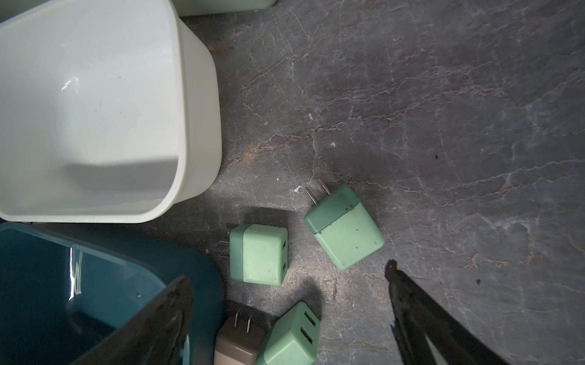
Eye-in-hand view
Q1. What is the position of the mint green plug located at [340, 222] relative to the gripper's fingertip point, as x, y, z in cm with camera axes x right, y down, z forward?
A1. [3.7, -2.1, 5.2]

